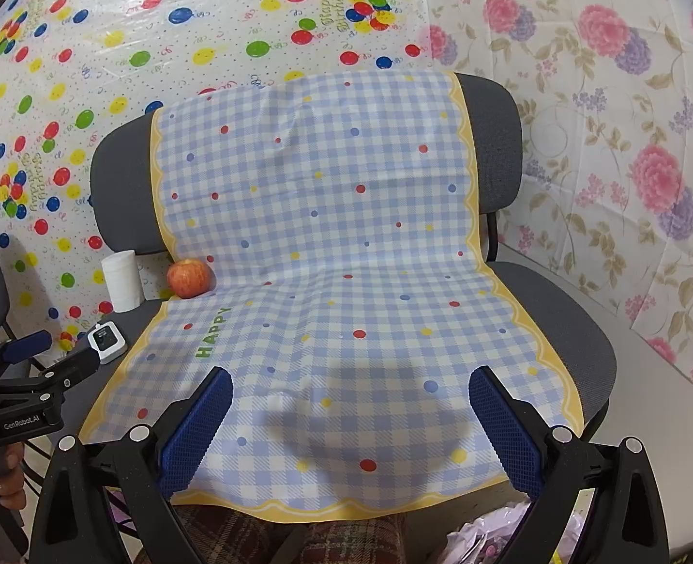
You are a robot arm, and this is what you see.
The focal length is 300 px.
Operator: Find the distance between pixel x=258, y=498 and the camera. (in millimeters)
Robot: 219 millimeters
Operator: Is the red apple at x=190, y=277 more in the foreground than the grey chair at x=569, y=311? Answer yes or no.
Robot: no
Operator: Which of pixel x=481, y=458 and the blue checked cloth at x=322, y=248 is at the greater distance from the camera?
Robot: the blue checked cloth at x=322, y=248
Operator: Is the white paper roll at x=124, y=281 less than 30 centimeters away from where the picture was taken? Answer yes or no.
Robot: no
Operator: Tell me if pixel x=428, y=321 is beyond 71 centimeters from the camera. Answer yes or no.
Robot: no
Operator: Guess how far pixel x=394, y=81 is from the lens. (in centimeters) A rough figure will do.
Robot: 43 centimeters
